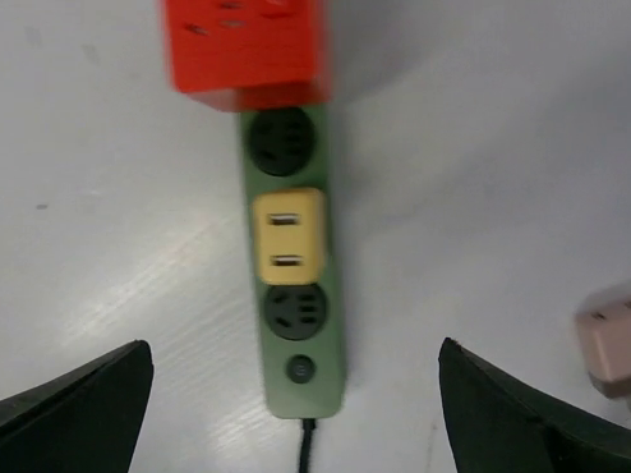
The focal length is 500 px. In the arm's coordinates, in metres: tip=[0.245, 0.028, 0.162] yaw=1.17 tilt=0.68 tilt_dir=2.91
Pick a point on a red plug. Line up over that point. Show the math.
Red plug: at (247, 47)
Spot straight below the gripper: (335, 279)
Offset right in the picture ≈ -0.027 m
Offset up in the picture ≈ 0.102 m
Picture right, in the arm's axes = (cos(yaw), sin(yaw)) = (cos(1.17), sin(1.17)) = (0.390, 0.921)
Picture up, in the arm's axes = (-sin(yaw), cos(yaw)) = (-0.921, 0.390)
Move = offset right × picture right + offset up × picture up = -0.027 × (0.390, 0.921) + 0.102 × (-0.921, 0.390) = (-0.104, 0.015) m
Goal = tip + move = (0.245, 0.028) + (-0.104, 0.015) = (0.141, 0.043) m
Distance to move = √((-0.104)² + 0.015²) = 0.105 m
Lined up to begin with (within 0.02 m)? 0.105 ≥ 0.02, so no
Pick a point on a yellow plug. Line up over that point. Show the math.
Yellow plug: at (290, 216)
Spot straight below the gripper: (335, 279)
Offset right in the picture ≈ -0.014 m
Offset up in the picture ≈ 0.036 m
Picture right, in the arm's axes = (cos(yaw), sin(yaw)) = (cos(1.17), sin(1.17)) = (0.390, 0.921)
Picture up, in the arm's axes = (-sin(yaw), cos(yaw)) = (-0.921, 0.390)
Move = offset right × picture right + offset up × picture up = -0.014 × (0.390, 0.921) + 0.036 × (-0.921, 0.390) = (-0.039, 0.001) m
Goal = tip + move = (0.245, 0.028) + (-0.039, 0.001) = (0.206, 0.029) m
Distance to move = √((-0.039)² + 0.001²) = 0.039 m
Lined up to begin with (within 0.02 m)? 0.039 ≥ 0.02, so no
